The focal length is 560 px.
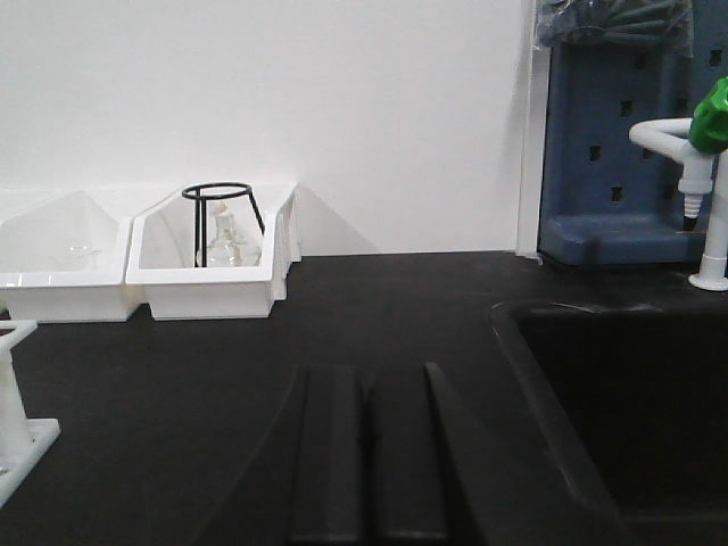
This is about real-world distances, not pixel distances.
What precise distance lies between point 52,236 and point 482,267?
56.0 cm

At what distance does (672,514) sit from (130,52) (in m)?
0.888

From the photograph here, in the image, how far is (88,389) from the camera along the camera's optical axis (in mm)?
507

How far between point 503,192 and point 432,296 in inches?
8.77

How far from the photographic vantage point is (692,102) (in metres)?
0.737

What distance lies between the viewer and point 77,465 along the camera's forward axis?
0.409m

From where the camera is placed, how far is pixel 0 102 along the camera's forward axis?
2.538 ft

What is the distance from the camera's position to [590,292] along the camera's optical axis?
0.670 m

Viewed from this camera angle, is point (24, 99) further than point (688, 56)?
Yes

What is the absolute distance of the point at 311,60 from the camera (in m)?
0.754

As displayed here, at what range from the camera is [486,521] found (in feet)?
0.216

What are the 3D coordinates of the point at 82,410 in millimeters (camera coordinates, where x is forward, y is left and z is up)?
(476, 236, -130)

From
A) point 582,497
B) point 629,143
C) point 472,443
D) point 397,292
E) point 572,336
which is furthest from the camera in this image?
point 629,143

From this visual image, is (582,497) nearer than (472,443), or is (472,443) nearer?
(472,443)

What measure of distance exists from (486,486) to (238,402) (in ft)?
1.425

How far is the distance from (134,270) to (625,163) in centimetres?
63.0

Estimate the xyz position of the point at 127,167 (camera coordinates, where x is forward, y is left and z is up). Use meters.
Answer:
(0.802, 0.334, 0.123)

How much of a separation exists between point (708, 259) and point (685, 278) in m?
0.039

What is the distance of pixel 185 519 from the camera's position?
357 millimetres

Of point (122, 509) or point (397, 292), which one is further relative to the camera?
point (397, 292)

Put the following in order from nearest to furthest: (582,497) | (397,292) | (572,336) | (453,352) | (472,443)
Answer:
1. (472,443)
2. (582,497)
3. (453,352)
4. (572,336)
5. (397,292)

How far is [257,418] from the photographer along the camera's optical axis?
0.456m

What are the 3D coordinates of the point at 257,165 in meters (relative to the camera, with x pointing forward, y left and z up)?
(0.799, 0.151, 0.127)
